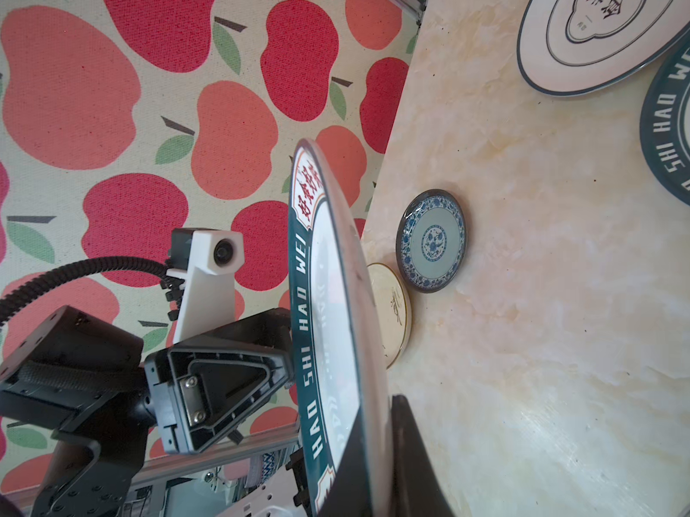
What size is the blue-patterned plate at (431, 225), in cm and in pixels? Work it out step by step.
Physical span ≈ 15.0 cm
Edges: (431, 189), (431, 292)
Span in the image = 292 - 189 = 103 px
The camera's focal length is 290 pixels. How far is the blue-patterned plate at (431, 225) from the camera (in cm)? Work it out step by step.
Distance = focal length * physical span / span in the image = 290 * 15.0 / 103 = 42.2 cm
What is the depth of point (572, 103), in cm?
31.9
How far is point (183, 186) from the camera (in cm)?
49.7
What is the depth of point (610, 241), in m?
0.276
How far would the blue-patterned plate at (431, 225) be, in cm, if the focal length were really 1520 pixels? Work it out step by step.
Distance = focal length * physical span / span in the image = 1520 * 15.0 / 103 = 221.4 cm
